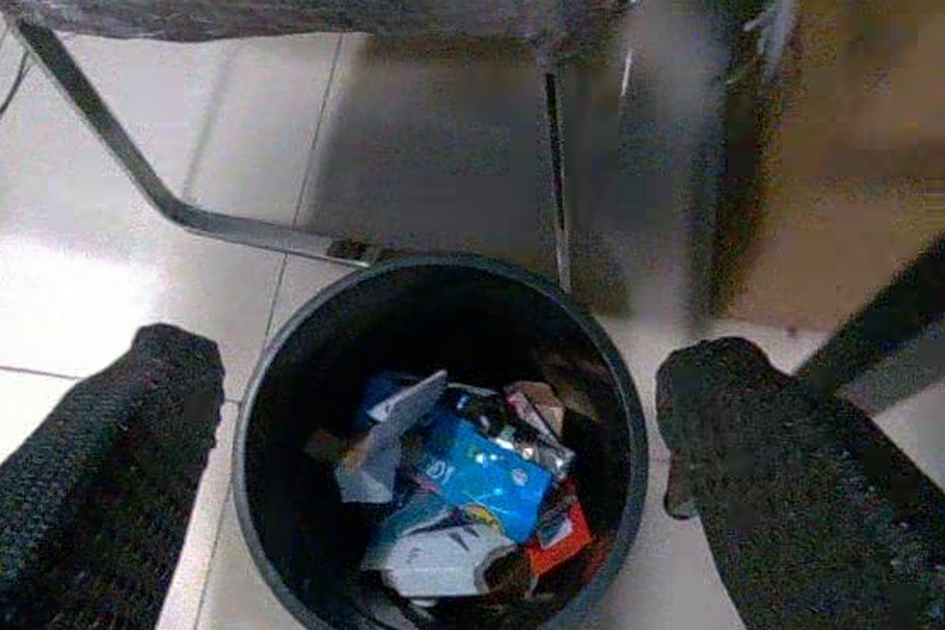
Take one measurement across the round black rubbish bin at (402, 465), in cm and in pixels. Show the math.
Real size ≈ 26.2 cm
Edge pixels: (235, 465), (646, 465)
Size in pixels = 646 − 235 = 411 px
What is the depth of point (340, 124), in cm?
86.3
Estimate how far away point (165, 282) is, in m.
0.836
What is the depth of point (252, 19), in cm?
40.8
